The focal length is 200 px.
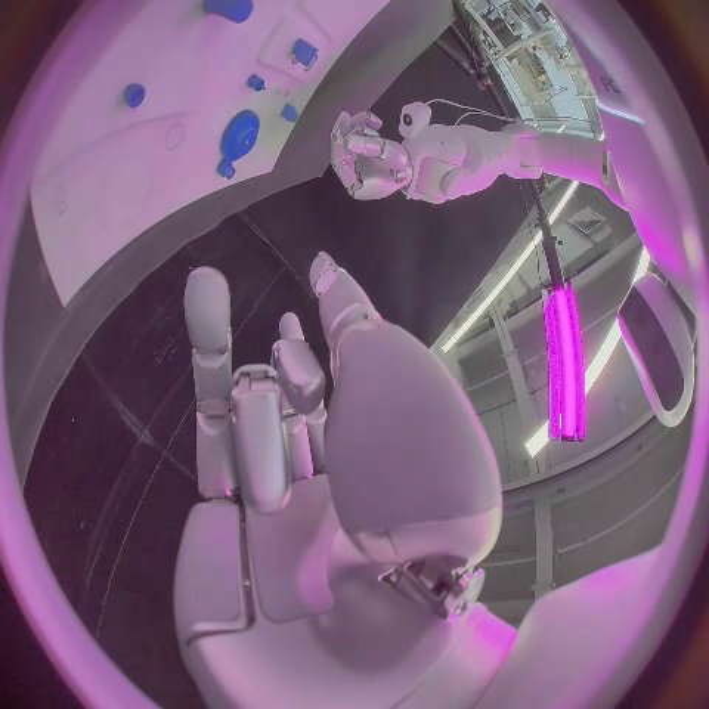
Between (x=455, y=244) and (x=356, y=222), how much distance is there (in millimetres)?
622

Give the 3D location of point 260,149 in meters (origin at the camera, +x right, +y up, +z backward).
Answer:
(-0.145, 0.272, -0.246)

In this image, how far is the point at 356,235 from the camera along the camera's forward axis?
0.999 meters

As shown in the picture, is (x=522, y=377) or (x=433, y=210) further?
(x=522, y=377)

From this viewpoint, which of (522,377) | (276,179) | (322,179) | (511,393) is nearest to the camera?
(276,179)

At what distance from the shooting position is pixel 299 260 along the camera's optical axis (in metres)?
0.976

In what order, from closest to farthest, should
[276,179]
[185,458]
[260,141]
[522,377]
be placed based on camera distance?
[260,141]
[276,179]
[185,458]
[522,377]

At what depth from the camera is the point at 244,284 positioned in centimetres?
75.8

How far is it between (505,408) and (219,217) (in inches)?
125.95

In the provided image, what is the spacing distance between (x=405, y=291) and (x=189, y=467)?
50.25 inches

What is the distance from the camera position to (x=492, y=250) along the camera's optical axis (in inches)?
42.35

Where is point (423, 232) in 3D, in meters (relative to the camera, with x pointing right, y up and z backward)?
(0.431, 0.554, -1.010)

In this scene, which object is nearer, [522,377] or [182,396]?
[182,396]

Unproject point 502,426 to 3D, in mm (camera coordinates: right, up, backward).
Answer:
(2060, -772, -2102)

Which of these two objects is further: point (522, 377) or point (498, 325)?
point (498, 325)

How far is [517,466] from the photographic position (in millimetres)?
1670

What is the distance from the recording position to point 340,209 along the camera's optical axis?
919 mm

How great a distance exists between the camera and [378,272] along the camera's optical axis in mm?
1115

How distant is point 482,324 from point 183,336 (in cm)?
331.8

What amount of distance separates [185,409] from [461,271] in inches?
61.27

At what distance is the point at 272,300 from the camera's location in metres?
0.829

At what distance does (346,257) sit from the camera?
1.053 metres

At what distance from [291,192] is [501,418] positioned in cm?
303.7
